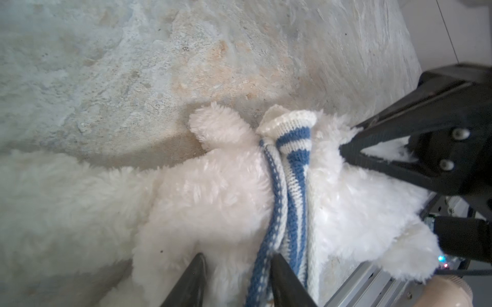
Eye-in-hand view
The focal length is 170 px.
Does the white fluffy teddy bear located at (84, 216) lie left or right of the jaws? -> left
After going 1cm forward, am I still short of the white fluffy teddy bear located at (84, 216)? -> Yes.
